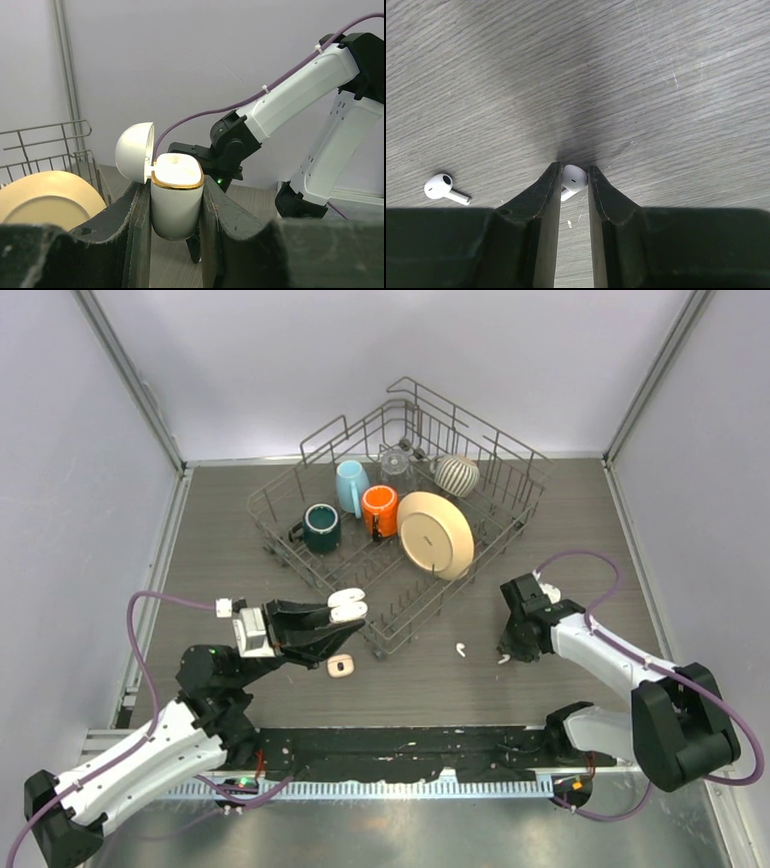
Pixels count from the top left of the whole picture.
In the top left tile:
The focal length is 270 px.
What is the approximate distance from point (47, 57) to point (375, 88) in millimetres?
863

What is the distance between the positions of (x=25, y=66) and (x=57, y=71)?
0.124 metres

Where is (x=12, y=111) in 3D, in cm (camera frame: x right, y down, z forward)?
(-50.8, -9.1, 73.3)

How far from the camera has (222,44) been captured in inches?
29.23

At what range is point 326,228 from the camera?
0.114 feet

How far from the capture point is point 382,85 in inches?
15.35

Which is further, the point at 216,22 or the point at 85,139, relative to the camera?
the point at 85,139

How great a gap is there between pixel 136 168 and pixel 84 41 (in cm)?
88.8

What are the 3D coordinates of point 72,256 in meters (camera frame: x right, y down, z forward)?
(-0.020, 0.018, 0.043)

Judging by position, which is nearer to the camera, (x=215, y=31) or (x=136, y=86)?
(x=215, y=31)

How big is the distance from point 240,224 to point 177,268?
19.35 inches

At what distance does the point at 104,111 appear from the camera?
923 mm

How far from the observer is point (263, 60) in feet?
2.384

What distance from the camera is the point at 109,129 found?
3.084 ft

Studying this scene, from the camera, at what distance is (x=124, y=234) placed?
71 millimetres

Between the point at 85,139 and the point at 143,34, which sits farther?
the point at 85,139

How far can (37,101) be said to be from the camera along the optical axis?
811mm

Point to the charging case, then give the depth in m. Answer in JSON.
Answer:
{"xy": [176, 203], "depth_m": 0.105}
